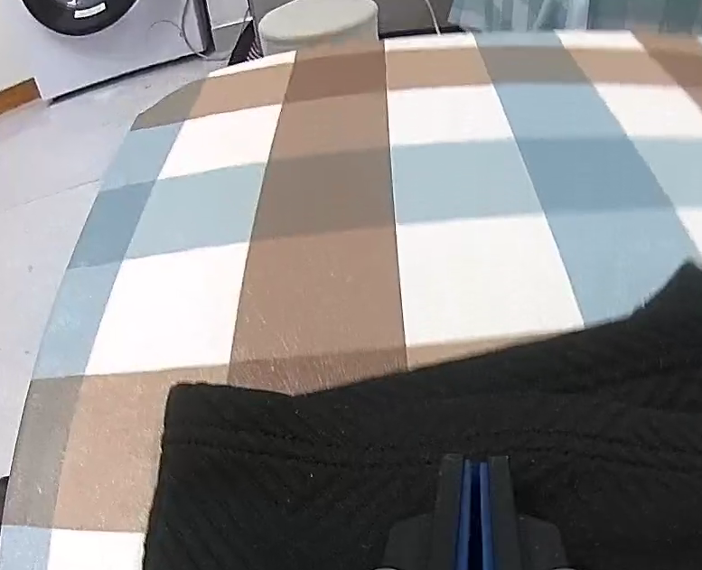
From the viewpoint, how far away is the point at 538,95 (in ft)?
1.122

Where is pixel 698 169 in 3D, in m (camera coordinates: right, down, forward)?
(0.195, -0.071, 0.273)

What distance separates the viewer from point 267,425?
0.179 m

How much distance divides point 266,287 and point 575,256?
136 millimetres

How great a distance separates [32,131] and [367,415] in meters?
2.044

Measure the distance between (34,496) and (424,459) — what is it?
0.520ft

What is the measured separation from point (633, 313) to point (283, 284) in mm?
146

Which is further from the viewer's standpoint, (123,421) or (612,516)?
(123,421)

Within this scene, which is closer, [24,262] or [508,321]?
[508,321]

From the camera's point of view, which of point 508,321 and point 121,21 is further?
point 121,21

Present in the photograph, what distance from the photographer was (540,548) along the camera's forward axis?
87 millimetres

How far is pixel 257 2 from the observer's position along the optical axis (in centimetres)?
151.9

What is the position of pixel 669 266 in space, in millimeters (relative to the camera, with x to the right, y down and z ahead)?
(141, -10, 222)

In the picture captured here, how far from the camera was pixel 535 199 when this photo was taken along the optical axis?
265 mm

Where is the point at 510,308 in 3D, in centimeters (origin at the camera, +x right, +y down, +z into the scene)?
(6.3, 0.9, 21.6)

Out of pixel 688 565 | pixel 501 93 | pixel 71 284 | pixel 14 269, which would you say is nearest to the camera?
pixel 688 565

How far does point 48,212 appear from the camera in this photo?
133.1 cm

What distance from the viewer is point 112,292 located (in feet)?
0.862

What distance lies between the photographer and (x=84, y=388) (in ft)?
0.734

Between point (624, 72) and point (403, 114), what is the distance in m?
0.179

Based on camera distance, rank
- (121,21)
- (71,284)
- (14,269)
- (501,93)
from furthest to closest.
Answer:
(121,21)
(14,269)
(501,93)
(71,284)

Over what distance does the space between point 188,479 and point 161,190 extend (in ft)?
0.651

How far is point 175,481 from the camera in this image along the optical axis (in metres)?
0.169
